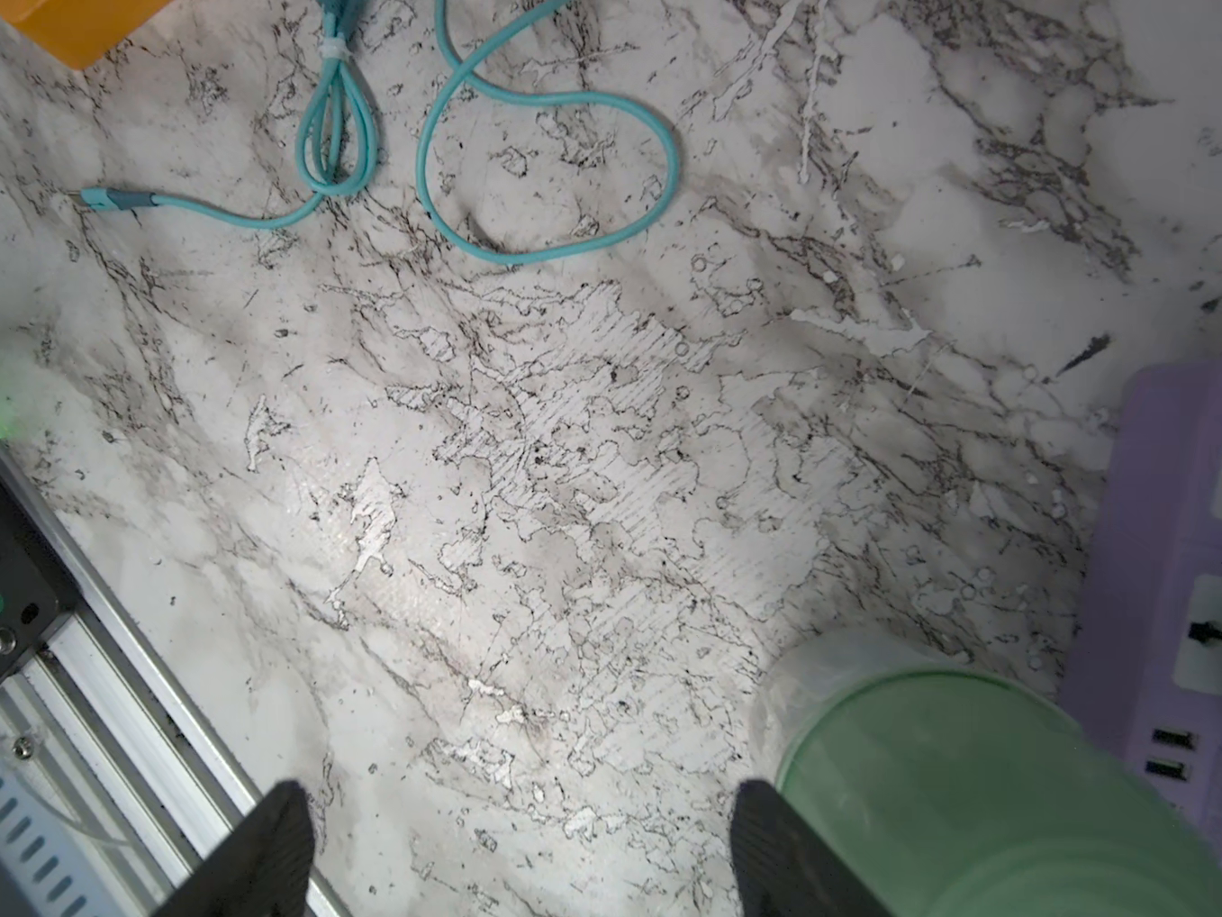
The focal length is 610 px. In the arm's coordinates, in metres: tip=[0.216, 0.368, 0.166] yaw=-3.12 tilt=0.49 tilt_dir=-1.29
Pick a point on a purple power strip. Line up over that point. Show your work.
Purple power strip: at (1190, 470)
Where the gripper would land: (579, 616)
Error right in the image ≈ 0.190 m
Error up in the image ≈ 0.056 m
Image right, in the arm's axes = (cos(yaw), sin(yaw)) = (cos(-3.12), sin(-3.12)) = (-1.000, -0.022)
Image up, in the arm's axes = (-sin(yaw), cos(yaw)) = (0.022, -1.000)
Move = error right × image right + error up × image up = 0.190 × (-1.000, -0.022) + 0.056 × (0.022, -1.000) = (-0.189, -0.060) m
Goal = tip + move = (0.216, 0.368) + (-0.189, -0.060) = (0.027, 0.308) m
Distance to move = √((-0.189)² + (-0.060)²) = 0.198 m
Lined up before the move (within 0.02 m)? 0.198 ≥ 0.02, so no
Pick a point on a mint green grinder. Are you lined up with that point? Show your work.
Mint green grinder: at (1053, 884)
Where the gripper would land: (579, 616)
Error right in the image ≈ 0.100 m
Error up in the image ≈ -0.023 m
Image right, in the arm's axes = (cos(yaw), sin(yaw)) = (cos(-3.12), sin(-3.12)) = (-1.000, -0.022)
Image up, in the arm's axes = (-sin(yaw), cos(yaw)) = (0.022, -1.000)
Move = error right × image right + error up × image up = 0.100 × (-1.000, -0.022) + (-0.023) × (0.022, -1.000) = (-0.101, 0.021) m
Goal = tip + move = (0.216, 0.368) + (-0.101, 0.021) = (0.115, 0.389) m
Distance to move = √((-0.101)² + 0.021²) = 0.103 m
Lined up (within 0.02 m)? 0.103 ≥ 0.02, so no
